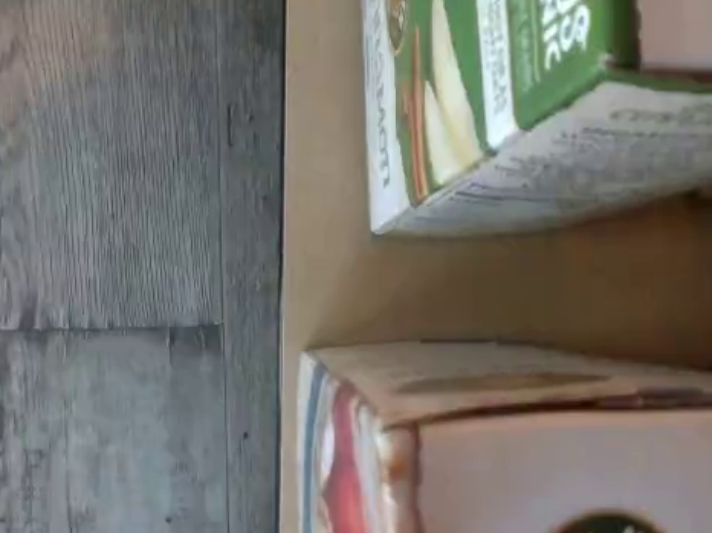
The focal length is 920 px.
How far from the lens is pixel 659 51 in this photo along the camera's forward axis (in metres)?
0.11

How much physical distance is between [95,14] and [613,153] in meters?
0.29

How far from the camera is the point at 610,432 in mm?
112

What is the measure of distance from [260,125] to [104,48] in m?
0.07

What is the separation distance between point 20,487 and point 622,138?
12.24 inches

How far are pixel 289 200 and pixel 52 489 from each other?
0.17 metres

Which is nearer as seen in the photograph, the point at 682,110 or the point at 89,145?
the point at 682,110

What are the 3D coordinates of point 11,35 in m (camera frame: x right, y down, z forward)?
(-0.143, -0.095, 0.386)

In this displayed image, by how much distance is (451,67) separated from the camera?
18.1 centimetres

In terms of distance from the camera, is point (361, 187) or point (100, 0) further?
point (100, 0)

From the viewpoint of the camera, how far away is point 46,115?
38.4cm

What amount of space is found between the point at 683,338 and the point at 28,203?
260 mm

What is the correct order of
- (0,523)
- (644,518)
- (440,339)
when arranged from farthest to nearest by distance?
(0,523) > (440,339) > (644,518)

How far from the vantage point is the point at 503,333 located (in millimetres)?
310

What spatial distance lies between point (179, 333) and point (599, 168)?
249 millimetres

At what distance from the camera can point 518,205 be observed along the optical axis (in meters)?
0.22

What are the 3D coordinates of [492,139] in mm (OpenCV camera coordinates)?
(23, -21, 158)

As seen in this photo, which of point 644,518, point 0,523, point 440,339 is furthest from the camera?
point 0,523

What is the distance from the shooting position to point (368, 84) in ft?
0.96

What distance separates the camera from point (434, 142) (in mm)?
200

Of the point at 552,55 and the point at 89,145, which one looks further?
the point at 89,145

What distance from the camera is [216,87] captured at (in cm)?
39.1

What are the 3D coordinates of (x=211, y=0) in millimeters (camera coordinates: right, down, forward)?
(-61, -111, 394)
